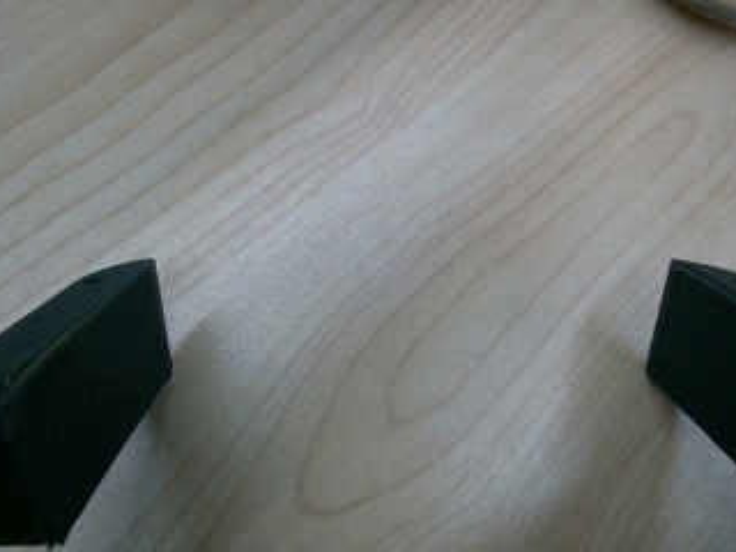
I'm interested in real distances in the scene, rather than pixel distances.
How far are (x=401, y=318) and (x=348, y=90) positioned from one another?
7.2 centimetres

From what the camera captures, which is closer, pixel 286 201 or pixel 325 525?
pixel 325 525

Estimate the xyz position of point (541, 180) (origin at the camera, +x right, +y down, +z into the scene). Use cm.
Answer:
(4.6, -2.6, 13.3)

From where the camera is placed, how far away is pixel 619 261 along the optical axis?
0.12m

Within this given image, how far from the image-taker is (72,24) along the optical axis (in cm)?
15.9

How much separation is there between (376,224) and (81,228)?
75 millimetres

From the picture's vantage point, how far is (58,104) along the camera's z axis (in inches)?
5.67

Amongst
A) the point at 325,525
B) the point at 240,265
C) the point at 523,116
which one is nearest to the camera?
the point at 325,525

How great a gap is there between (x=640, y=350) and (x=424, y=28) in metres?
0.11

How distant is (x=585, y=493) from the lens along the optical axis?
10.1 cm

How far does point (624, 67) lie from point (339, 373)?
12.7cm

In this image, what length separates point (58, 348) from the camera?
0.205 ft

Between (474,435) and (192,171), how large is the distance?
0.10 meters

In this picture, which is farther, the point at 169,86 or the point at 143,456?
the point at 169,86

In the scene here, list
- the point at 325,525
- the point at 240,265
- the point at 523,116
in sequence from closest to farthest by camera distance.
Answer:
1. the point at 325,525
2. the point at 240,265
3. the point at 523,116

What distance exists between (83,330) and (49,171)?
8.9 centimetres

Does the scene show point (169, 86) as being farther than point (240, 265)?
Yes

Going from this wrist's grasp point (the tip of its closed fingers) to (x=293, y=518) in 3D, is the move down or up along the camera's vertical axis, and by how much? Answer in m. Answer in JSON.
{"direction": "down", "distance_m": 0.040}

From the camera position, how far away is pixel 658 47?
155 millimetres

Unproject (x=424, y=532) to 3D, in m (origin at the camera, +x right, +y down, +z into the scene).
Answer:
(0.011, 0.050, 0.097)

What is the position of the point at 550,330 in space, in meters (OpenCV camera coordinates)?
(0.042, 0.012, 0.115)

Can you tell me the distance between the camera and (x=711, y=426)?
8.0cm

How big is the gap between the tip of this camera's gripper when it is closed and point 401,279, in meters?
0.01

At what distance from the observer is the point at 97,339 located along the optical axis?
70 mm

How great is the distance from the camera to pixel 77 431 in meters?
0.07

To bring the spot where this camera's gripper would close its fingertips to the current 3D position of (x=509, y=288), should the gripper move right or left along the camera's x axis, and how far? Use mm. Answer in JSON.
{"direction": "right", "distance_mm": 24}

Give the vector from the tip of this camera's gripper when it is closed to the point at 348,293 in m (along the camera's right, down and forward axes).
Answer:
(-0.014, -0.003, 0.005)
